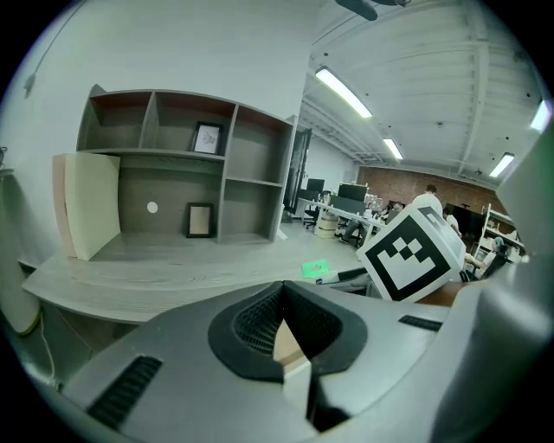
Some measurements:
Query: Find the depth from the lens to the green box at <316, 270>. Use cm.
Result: 22.5 centimeters.
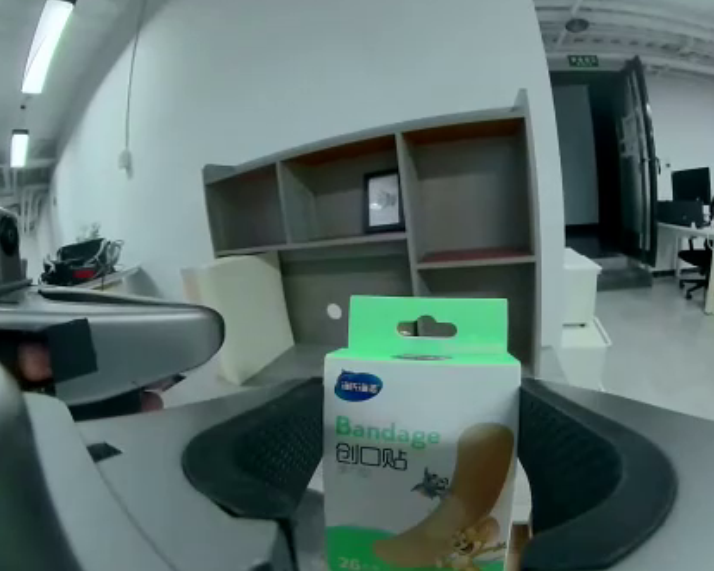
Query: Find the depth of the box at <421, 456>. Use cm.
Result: 8.2 centimeters.
